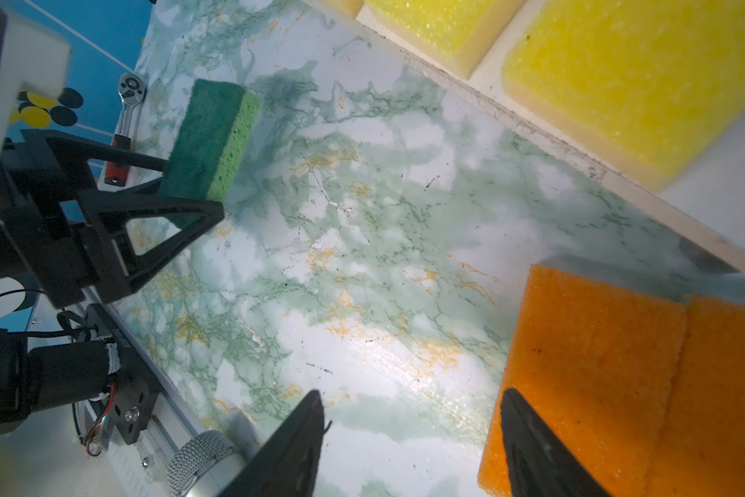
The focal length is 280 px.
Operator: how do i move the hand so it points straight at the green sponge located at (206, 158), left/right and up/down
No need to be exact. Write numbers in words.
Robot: left: one hundred sixty-two millimetres; up: forty-four millimetres
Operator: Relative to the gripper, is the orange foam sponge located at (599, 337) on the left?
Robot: no
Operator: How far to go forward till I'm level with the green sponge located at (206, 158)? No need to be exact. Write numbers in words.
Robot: one hundred sixty-nine millimetres
